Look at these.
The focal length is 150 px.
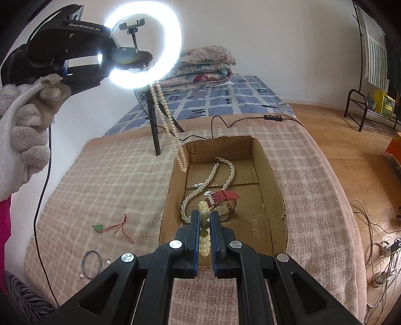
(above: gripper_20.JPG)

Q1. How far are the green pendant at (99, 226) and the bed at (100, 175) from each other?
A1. ~212mm

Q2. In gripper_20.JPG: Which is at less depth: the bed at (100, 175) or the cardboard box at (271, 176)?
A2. the cardboard box

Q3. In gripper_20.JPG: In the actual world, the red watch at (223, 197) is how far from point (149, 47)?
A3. ~1716mm

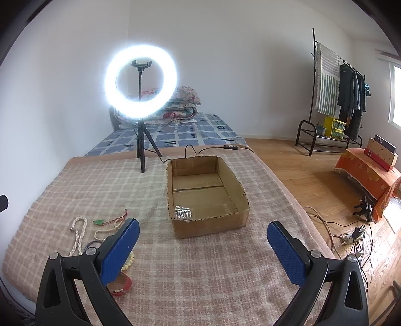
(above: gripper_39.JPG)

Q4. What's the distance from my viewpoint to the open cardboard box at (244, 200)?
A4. ~347mm

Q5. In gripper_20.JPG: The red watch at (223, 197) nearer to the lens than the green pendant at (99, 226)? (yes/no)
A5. yes

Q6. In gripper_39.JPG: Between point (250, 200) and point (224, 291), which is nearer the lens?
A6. point (224, 291)

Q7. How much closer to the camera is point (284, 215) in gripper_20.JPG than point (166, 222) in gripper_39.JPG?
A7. 165mm

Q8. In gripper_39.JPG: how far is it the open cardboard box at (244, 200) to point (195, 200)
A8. ~136mm

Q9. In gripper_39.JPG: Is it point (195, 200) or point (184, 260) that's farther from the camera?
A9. point (195, 200)

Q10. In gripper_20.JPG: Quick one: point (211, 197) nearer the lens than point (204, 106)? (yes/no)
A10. yes

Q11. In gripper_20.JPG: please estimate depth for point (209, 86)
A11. ~1022mm

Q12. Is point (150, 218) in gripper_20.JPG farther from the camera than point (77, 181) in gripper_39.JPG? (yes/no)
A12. no

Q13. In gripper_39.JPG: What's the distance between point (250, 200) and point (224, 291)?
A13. ~266mm

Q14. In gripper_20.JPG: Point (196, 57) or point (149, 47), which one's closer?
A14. point (196, 57)

